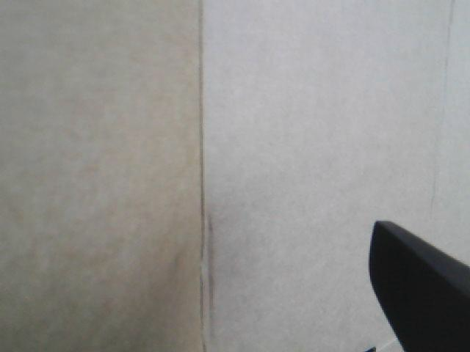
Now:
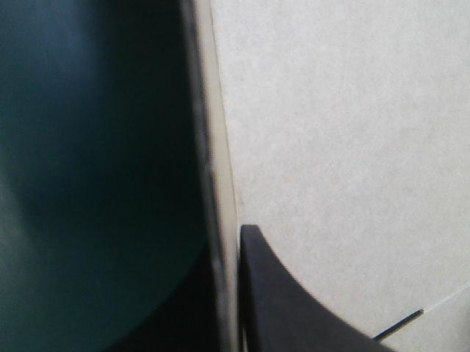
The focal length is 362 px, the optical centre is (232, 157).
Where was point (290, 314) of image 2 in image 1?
on the gripper
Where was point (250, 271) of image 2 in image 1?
on the gripper
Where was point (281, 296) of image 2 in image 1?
on the gripper
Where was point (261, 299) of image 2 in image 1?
on the gripper
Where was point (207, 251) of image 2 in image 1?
on the gripper
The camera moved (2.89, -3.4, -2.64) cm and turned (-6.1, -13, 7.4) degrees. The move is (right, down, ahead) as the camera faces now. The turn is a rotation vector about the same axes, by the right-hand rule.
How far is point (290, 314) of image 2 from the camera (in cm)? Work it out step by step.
In image 1: it moves with the camera, so can't triangulate
Depth: about 6.9 cm
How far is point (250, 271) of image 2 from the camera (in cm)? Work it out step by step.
In image 1: it moves with the camera, so can't triangulate
Depth: about 8.8 cm
